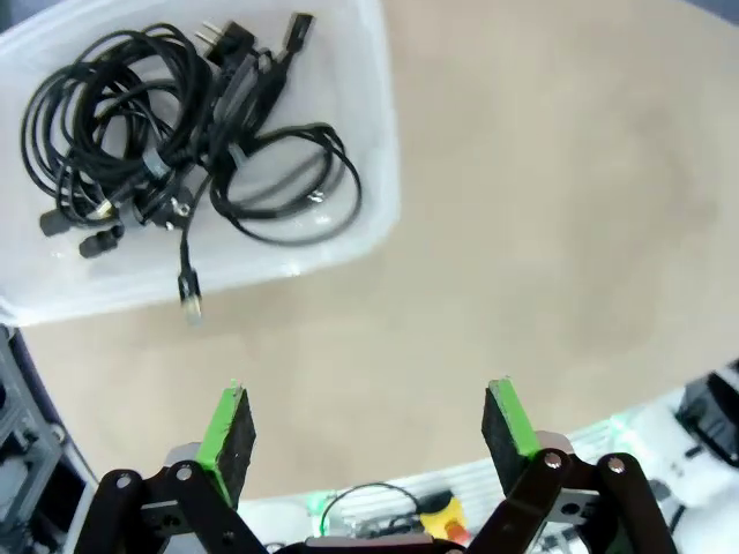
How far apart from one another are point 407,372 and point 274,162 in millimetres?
255

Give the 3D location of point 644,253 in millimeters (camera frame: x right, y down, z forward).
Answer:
(346, -39, 444)

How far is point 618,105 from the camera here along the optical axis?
1.212 ft

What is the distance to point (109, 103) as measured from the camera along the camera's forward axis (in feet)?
0.904

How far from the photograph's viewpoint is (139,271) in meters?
0.358

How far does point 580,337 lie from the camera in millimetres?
470

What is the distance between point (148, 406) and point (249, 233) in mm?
240

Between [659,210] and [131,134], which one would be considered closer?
[131,134]

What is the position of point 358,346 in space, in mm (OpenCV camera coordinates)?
(-10, 64, 422)

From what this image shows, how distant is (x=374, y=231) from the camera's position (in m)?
0.266

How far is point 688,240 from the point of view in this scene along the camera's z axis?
0.451 m

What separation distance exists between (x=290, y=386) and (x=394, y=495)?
431 millimetres

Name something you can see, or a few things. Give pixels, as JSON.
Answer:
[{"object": "cables", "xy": [174, 139]}]

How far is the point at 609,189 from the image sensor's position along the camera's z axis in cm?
40.4

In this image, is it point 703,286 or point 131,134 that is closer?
point 131,134

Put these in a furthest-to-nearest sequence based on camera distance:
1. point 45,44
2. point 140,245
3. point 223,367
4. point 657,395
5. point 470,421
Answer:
point 657,395, point 470,421, point 223,367, point 140,245, point 45,44

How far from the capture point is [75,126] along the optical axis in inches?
9.61

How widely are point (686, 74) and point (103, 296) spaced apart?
0.714 m
